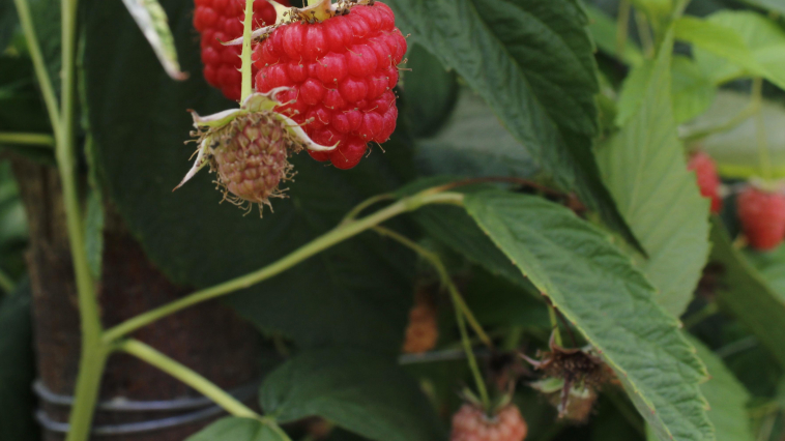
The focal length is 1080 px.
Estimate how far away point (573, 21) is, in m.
0.180
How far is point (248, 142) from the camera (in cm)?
14.0
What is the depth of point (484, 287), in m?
0.259
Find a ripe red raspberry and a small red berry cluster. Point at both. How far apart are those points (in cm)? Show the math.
Ripe red raspberry: at (337, 79), depth ≈ 14.3 cm
Small red berry cluster: at (230, 22), depth ≈ 16.9 cm
Gap across the image ≈ 2.1 cm
Depth gap = 16.9 - 14.3 = 2.6 cm
Total distance = sqrt(gap across the image^2 + depth gap^2) = sqrt(2.1^2 + 2.6^2) = 3.3 cm
